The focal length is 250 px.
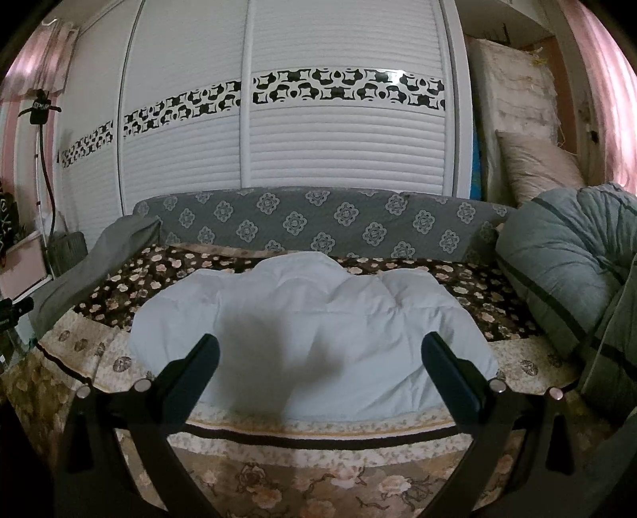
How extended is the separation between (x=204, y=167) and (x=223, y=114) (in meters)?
0.22

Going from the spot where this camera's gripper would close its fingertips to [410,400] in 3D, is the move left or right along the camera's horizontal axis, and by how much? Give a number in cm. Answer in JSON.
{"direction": "right", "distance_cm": 11.8}

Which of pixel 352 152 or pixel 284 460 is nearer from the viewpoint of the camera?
pixel 284 460

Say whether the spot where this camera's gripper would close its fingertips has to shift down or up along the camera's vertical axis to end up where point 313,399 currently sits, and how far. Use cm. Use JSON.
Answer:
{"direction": "down", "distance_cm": 12.2}

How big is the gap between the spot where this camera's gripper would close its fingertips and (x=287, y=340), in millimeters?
148

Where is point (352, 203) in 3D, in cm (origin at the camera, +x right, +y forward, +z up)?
(11.1, 67.1, 16.3)

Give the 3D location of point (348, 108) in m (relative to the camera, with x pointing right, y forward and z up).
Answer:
(0.120, 0.705, 0.516)

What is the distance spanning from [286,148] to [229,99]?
293 mm

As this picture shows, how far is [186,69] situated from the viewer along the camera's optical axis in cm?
64.5

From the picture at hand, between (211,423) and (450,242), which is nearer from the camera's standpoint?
(211,423)

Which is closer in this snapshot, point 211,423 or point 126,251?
point 211,423

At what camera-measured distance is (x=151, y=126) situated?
0.75m

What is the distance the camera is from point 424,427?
24.1 cm

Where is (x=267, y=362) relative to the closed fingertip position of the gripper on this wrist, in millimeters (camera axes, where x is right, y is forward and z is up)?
(-53, 127, -78)

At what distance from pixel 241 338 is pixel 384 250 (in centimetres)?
55.3

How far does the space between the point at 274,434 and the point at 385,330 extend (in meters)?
0.19

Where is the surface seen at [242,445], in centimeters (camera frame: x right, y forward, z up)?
(-8.8, 23.0, -22.9)

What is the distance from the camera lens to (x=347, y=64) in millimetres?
631

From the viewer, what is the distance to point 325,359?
25.4 cm

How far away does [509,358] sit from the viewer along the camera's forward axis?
0.32 metres

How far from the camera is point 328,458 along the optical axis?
0.22 meters

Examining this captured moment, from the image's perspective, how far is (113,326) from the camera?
1.303 feet

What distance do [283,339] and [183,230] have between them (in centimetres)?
70.2

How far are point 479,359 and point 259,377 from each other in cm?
25.9

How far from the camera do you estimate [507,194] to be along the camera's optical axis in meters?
0.82
